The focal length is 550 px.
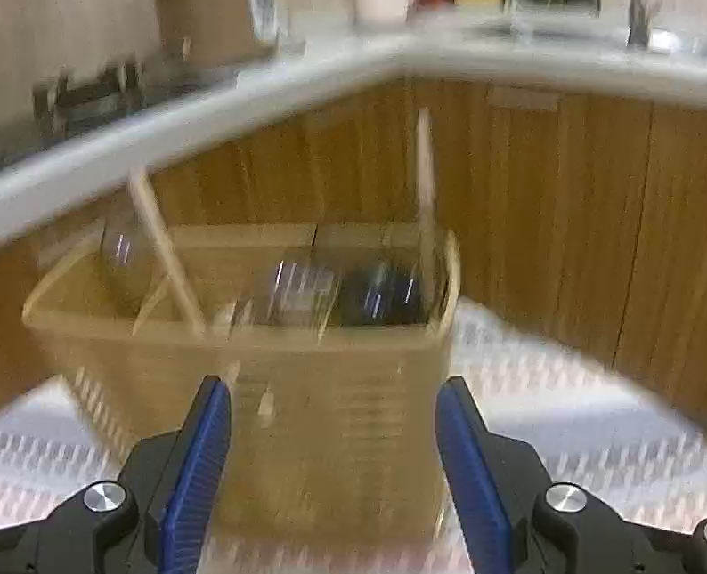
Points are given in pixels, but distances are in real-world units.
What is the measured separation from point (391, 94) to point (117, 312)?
3.060 ft

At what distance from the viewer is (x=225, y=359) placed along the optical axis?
0.656ft

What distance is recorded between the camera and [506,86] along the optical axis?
0.981 meters

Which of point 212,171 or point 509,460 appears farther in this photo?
point 212,171

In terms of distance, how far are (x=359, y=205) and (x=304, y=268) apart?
861 mm

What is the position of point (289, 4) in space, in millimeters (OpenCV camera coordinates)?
(-191, -866, 1519)

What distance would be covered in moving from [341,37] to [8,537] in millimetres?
1389

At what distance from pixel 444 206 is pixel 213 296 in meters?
0.994

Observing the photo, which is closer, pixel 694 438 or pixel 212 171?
pixel 694 438

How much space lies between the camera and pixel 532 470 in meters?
0.086

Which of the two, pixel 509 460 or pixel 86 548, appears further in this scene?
pixel 509 460

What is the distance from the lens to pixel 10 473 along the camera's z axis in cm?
32.0

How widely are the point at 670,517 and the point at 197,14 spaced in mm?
1102

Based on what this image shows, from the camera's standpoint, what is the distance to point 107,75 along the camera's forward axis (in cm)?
82.8

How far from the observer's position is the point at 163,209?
0.708m

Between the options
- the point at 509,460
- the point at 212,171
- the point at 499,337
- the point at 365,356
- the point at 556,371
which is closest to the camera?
the point at 509,460

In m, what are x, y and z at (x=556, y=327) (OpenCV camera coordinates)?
(0.463, 0.093, 1.191)

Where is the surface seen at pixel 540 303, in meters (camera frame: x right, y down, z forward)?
(0.418, 0.038, 1.185)

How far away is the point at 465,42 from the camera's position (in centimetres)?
104.7

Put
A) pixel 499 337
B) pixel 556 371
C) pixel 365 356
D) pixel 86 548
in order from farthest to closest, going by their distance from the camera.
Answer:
1. pixel 499 337
2. pixel 556 371
3. pixel 365 356
4. pixel 86 548

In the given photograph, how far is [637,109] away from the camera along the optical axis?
850mm

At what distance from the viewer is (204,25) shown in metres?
0.984

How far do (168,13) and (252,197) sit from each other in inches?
19.74
